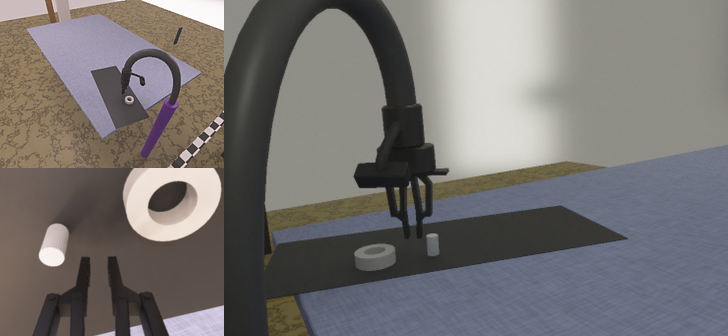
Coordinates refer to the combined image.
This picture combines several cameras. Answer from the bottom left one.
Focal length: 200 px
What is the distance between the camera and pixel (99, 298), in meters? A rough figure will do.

0.22 m

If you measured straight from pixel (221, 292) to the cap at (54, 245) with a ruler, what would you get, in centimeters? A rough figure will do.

19 cm

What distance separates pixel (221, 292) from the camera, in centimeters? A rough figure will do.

23 cm

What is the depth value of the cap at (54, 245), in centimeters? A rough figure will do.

14 cm

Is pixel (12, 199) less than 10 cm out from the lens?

No

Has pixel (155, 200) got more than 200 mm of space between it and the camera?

No

